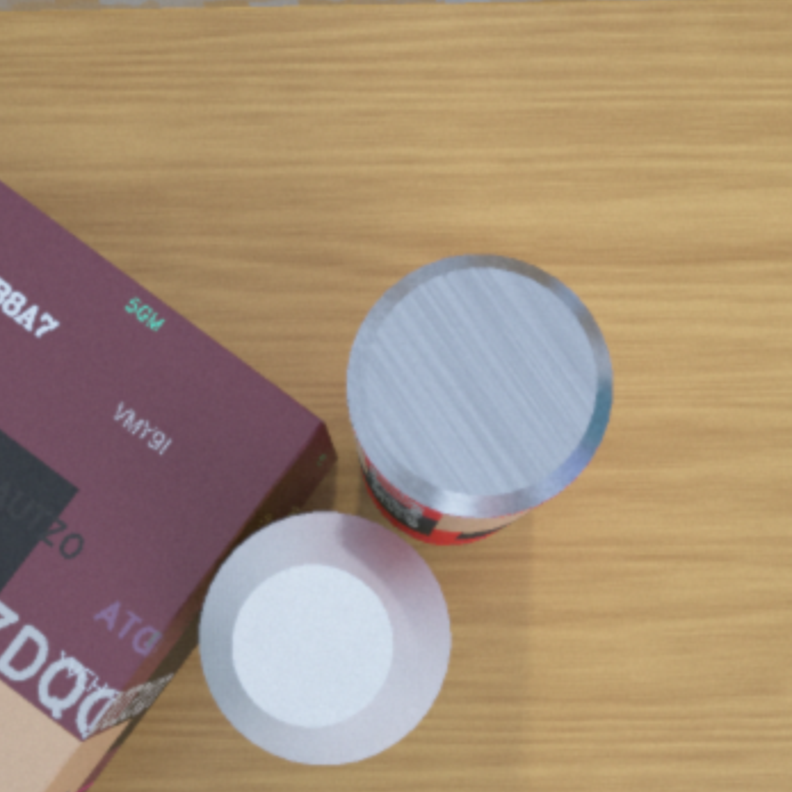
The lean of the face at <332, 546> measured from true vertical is 28 degrees.
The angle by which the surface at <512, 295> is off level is 0 degrees.
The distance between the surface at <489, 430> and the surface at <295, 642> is 0.06 m.
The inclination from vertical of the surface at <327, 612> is 90 degrees.
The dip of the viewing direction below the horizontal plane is 80 degrees.
